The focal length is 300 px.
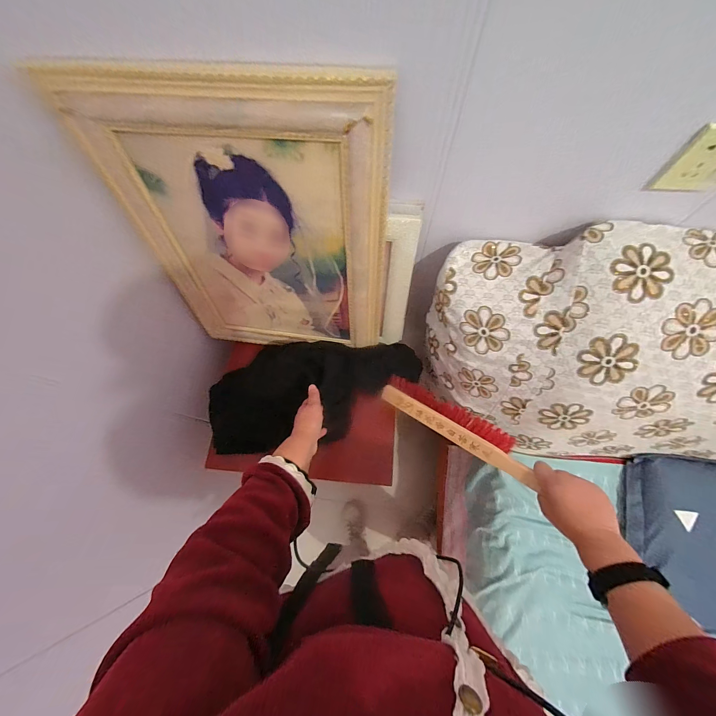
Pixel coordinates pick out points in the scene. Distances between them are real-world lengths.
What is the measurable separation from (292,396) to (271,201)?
1.375 feet

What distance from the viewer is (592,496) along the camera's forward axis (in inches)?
17.35

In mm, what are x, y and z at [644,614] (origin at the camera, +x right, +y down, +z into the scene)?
(323, 290, 343)

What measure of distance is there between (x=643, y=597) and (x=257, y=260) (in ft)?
2.416

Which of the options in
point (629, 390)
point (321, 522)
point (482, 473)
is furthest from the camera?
point (321, 522)

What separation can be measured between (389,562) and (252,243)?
565mm

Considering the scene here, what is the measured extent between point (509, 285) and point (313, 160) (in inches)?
14.73

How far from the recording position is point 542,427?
640mm

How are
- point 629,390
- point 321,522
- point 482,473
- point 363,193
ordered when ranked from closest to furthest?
point 363,193 → point 629,390 → point 482,473 → point 321,522

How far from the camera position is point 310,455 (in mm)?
499

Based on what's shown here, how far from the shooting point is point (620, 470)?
785 millimetres

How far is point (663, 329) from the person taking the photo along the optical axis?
0.472 metres

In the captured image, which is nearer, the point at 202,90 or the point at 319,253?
the point at 202,90

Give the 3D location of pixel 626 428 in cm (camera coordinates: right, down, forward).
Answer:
(53.5, 14.2, 60.5)

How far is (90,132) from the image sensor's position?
1.392ft

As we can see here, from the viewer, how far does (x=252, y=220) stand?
1.688 ft

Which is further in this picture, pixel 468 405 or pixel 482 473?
pixel 482 473

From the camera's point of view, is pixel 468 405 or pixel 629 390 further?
pixel 468 405

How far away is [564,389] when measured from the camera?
549 millimetres

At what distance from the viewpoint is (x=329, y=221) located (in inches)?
19.48

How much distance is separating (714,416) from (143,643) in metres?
0.878

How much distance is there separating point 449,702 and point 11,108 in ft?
2.314

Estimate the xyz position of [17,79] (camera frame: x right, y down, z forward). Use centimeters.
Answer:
(-40.2, -32.9, 35.8)
